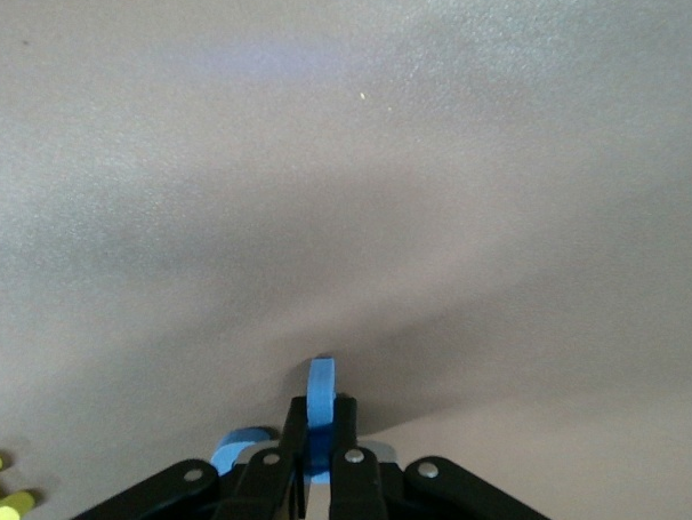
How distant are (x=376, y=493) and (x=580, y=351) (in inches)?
3.89

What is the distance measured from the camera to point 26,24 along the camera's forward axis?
0.128 meters

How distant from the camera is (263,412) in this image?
0.538 ft

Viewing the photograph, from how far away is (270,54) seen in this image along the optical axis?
0.129 m

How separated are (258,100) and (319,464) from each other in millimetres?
115

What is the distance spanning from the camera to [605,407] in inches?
6.37

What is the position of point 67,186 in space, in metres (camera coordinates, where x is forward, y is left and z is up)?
(0.141, 0.089, 0.023)

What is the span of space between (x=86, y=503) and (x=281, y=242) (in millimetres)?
136

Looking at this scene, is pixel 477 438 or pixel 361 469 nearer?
pixel 361 469

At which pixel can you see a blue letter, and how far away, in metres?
(320,384), 0.145 metres

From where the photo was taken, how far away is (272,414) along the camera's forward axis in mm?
164

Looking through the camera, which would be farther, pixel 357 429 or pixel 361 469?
pixel 357 429

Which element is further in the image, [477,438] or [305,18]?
[477,438]

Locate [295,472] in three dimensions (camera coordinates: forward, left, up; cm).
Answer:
(11.6, 1.3, -5.6)

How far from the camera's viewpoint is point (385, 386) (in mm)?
160

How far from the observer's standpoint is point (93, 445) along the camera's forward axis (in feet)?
0.555

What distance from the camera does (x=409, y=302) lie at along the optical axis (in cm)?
15.1
